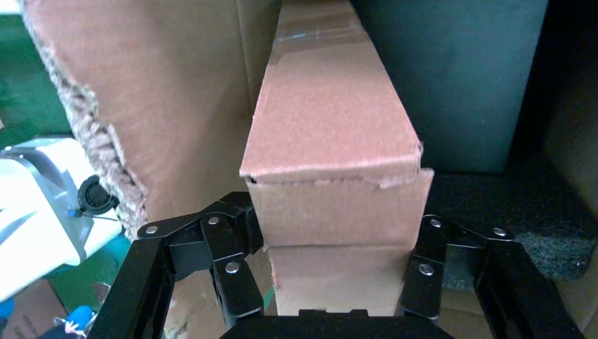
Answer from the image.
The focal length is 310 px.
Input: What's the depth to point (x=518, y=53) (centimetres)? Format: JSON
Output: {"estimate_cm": 25.2}
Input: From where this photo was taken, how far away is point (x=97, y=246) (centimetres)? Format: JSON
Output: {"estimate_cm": 154.9}
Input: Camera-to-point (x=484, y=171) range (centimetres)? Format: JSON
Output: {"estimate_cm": 31.7}
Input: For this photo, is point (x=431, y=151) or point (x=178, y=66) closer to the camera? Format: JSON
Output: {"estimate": "point (x=178, y=66)"}
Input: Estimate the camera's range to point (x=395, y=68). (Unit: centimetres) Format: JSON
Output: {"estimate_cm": 29.3}
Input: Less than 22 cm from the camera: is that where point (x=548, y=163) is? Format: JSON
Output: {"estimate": false}
